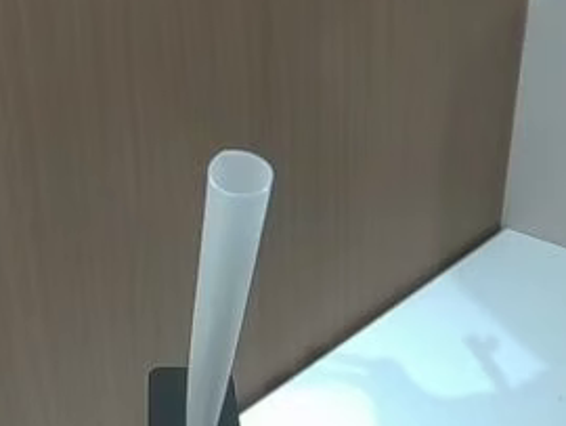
Tell which is farther away: pixel (317, 9) or pixel (40, 80). Answer in a sentence.
Of pixel (317, 9) and pixel (40, 80), the more remote from the camera is pixel (317, 9).

Tell which is farther away: pixel (89, 38) or pixel (292, 133). Answer in a sentence.
Of pixel (89, 38) and pixel (292, 133), the more remote from the camera is pixel (292, 133).

Tell which is farther away: pixel (110, 34) or pixel (506, 229). Answer in a sentence.
Of pixel (110, 34) and pixel (506, 229), the more remote from the camera is pixel (506, 229).

Tell me the distance from the camera to pixel (445, 187). (Unit: mm) Answer in a sentence.
Pixel (445, 187) has a depth from the camera of 635 millimeters.

Between pixel (110, 34) and pixel (506, 229), what's the distance, in mm? Answer in a sentence.
Measured in 3D, the distance from pixel (110, 34) to pixel (506, 229) is 471 millimeters.

